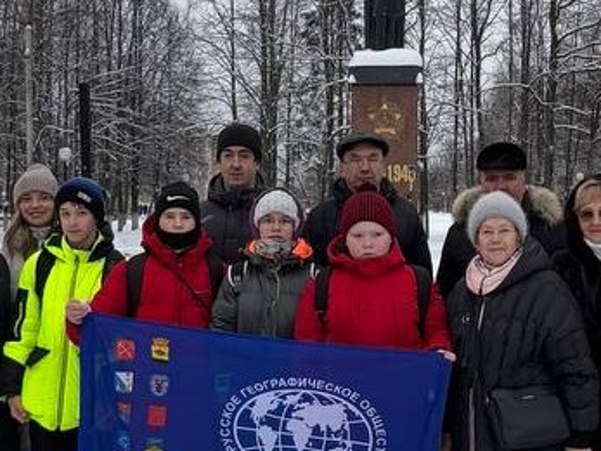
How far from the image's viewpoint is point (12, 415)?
3371mm

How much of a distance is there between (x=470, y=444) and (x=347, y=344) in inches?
23.8

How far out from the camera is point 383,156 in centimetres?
426

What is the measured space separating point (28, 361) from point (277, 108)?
21.8m

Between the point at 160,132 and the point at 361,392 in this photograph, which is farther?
the point at 160,132

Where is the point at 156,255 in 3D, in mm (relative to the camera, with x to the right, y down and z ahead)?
(-603, 126, 3320)

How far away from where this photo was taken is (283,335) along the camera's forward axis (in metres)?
3.23

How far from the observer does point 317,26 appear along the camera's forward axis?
24.9 meters

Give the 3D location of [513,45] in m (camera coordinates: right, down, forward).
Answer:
(7.63, -6.43, 26.26)

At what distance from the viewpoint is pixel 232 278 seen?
327 cm

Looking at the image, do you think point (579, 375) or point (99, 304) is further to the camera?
point (99, 304)

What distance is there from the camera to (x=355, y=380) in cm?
296

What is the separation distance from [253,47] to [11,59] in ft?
35.9

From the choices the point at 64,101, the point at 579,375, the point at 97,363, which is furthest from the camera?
the point at 64,101

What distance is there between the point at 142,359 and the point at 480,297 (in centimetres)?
140

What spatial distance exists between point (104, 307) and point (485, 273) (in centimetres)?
158

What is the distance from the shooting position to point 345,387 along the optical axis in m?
2.98

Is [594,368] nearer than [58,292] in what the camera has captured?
Yes

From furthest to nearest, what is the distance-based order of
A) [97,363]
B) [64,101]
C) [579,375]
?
1. [64,101]
2. [97,363]
3. [579,375]

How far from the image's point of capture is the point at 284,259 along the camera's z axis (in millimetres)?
3231

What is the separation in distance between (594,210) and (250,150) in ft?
6.64

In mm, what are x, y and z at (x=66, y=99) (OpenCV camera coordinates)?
(-9115, -4976, 30848)

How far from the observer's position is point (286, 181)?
24540 millimetres
